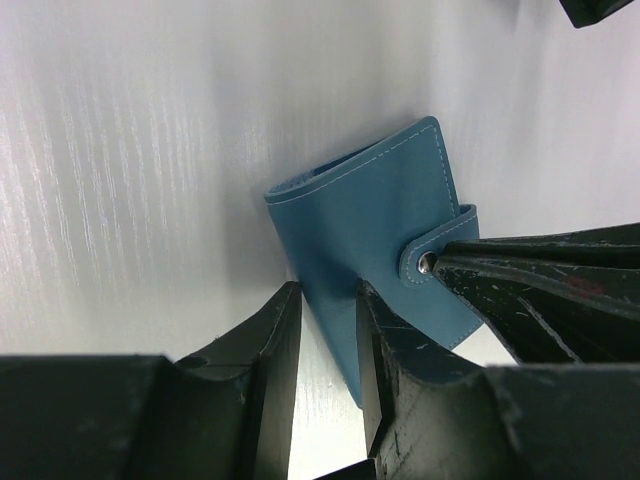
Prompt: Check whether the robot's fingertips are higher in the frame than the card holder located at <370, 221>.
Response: no

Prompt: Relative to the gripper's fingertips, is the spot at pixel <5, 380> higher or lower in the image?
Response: lower

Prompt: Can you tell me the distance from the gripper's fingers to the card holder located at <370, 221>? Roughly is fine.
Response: 0.03m

